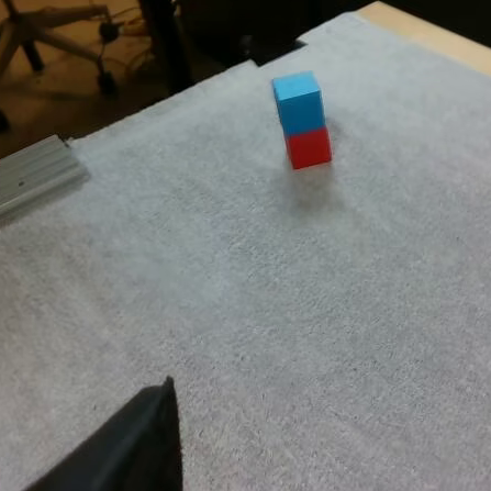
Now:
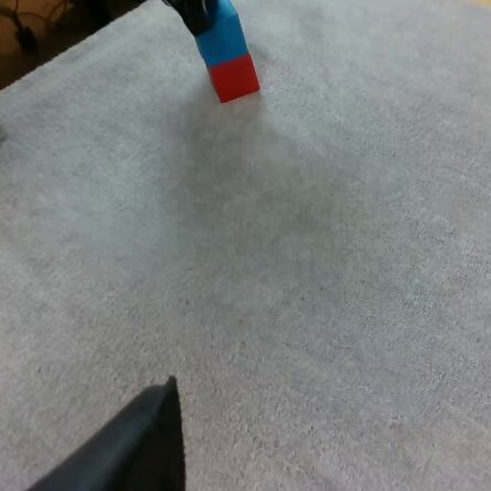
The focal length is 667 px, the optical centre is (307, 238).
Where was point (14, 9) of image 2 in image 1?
[100, 54]
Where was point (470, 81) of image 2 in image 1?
out of view
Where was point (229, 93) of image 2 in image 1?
[302, 161]
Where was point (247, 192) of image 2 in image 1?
[311, 258]
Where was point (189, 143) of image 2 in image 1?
[260, 204]
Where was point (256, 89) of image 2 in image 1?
[328, 160]
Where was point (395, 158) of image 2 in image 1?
[459, 242]
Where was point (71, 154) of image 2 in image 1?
[148, 202]
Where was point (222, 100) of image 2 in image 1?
[295, 167]
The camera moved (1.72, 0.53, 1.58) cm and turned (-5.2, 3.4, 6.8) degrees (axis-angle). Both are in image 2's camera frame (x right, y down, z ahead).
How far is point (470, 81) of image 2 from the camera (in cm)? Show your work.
In image 1: out of view, so can't triangulate
Estimated depth ≈ 59.0 cm
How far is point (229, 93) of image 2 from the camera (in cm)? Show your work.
In image 1: (302, 161)
Lens distortion: small
Without the rotation = (302, 161) rotated by (5.2, -3.4, -6.8) degrees = (249, 102)
Disparity in x = 249 - 229 = 20 px
Pixels from centre = 249 - 307 = -58 px
Depth = (focal length * move right - pixels from centre * move ahead) / disparity = (667 * 1.72 - (-58) * 1.58) / 20 = (1147.24 - (-91.64)) / 20 = 1238.88 / 20 = 61.9 cm
